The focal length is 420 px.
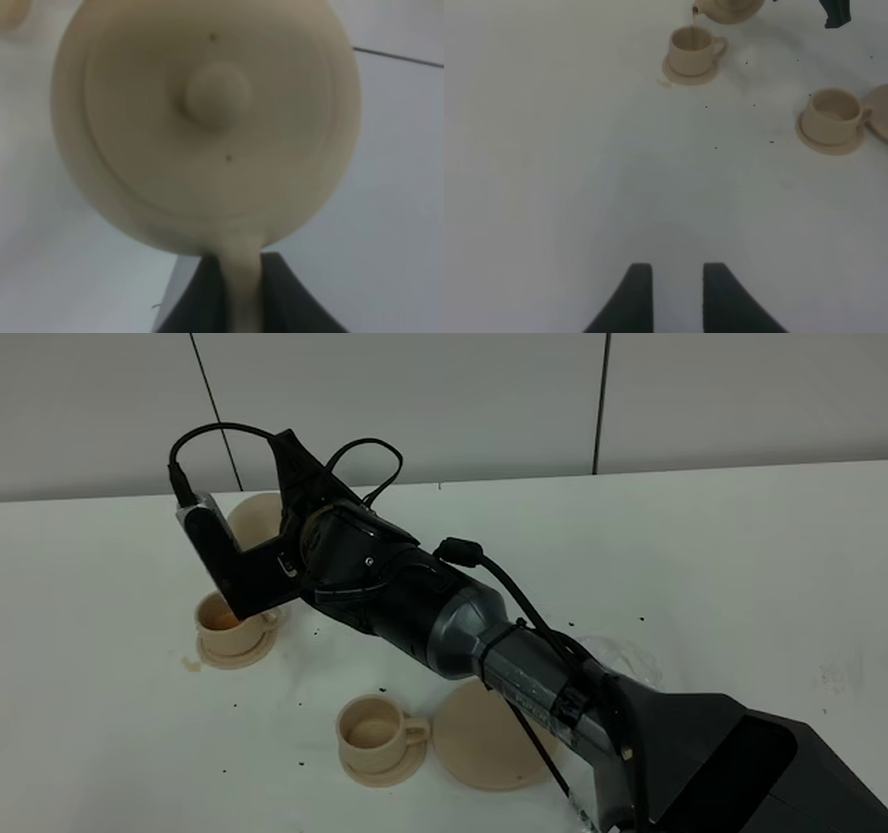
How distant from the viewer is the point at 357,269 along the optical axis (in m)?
0.33

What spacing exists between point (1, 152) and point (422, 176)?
25.7cm

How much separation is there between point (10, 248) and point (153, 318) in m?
0.17

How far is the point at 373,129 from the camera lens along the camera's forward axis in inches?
11.38

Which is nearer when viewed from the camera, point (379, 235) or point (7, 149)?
point (7, 149)

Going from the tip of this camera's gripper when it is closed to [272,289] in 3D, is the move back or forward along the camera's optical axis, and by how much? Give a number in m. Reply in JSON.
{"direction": "back", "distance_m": 0.025}

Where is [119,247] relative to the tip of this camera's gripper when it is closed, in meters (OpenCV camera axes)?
(-0.072, 0.024, 0.165)

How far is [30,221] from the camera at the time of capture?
8.44 inches

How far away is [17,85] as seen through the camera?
0.603 ft

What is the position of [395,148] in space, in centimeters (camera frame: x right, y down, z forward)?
(11.7, -1.3, 29.0)

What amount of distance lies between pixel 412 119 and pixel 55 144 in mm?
224

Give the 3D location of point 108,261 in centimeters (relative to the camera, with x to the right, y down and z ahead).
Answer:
(-7.6, 6.3, 28.1)

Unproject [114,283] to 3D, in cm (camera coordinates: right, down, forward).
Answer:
(-7.5, 8.1, 29.5)

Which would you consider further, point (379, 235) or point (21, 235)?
point (379, 235)

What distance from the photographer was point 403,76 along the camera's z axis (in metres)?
0.28

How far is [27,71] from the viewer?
0.609 feet

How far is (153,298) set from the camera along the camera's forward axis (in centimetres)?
34.0

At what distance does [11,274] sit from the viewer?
21.4 centimetres

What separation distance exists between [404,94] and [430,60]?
0.03 m

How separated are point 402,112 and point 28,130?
0.750 feet

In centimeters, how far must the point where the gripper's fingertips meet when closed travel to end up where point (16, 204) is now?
13.2

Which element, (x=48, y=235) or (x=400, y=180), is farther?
(x=400, y=180)

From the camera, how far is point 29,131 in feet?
0.65

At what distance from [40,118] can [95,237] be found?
0.09 m

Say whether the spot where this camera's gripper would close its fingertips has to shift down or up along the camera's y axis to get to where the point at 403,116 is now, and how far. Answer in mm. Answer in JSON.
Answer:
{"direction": "up", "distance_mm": 64}
